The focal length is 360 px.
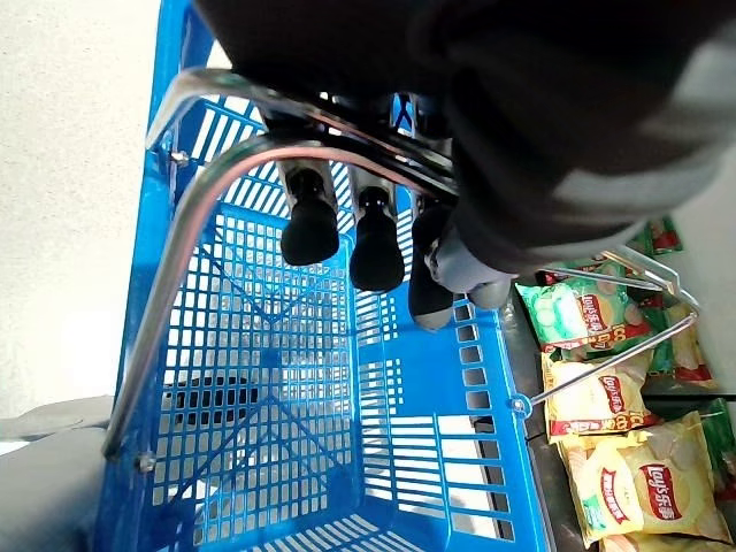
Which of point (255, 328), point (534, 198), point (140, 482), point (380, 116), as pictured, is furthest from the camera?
point (255, 328)

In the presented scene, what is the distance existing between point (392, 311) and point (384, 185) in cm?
31.1

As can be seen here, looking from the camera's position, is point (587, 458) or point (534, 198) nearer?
point (534, 198)

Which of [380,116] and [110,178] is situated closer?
[380,116]

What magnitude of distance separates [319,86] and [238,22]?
0.018 metres

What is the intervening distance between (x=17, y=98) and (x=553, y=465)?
49.95 inches

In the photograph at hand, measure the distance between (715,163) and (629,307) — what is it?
2.796 ft

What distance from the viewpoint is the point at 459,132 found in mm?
64

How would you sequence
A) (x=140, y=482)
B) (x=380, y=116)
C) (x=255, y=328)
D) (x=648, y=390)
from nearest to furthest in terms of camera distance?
(x=380, y=116) → (x=140, y=482) → (x=255, y=328) → (x=648, y=390)

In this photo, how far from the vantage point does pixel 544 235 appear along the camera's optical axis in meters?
0.067

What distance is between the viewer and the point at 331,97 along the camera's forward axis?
0.084 m

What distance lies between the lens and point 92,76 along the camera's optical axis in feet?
2.432

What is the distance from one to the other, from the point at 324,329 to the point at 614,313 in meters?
0.642

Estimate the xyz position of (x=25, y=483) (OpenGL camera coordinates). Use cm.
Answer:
(-14.0, -7.5, -14.2)

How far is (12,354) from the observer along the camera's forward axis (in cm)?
59.7

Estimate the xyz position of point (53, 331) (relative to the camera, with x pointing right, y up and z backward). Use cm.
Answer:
(-56.8, -6.1, -63.4)

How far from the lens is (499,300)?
0.410 ft

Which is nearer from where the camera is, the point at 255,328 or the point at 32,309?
the point at 255,328

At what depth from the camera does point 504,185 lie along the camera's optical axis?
62mm

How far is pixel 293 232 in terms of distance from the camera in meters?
0.121

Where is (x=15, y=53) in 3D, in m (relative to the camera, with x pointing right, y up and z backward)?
(-0.688, 0.465, -0.669)

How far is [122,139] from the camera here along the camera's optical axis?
29.73 inches
